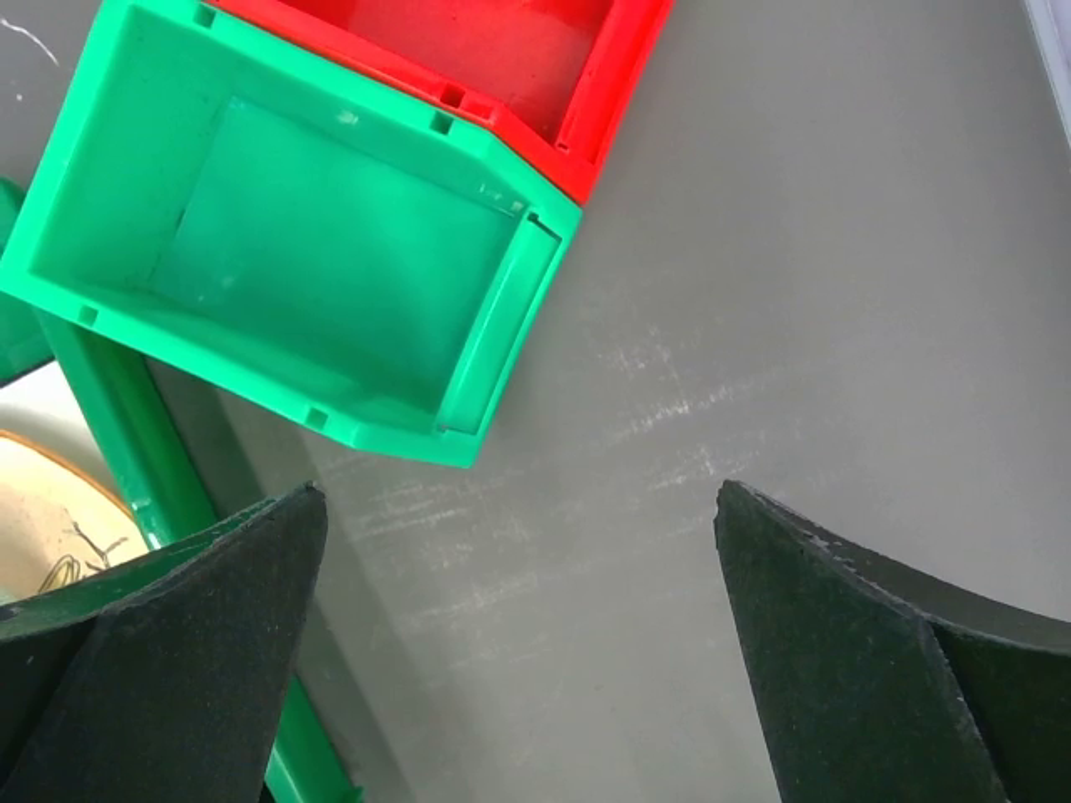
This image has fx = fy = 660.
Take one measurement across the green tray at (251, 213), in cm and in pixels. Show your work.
True span ≈ 11.8 cm
Edges: (220, 385), (358, 74)
Span in pixels = √((358 - 220)² + (385 - 74)²) = 340 px
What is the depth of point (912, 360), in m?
0.310
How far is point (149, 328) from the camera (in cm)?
23.0
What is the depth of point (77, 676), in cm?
6.7
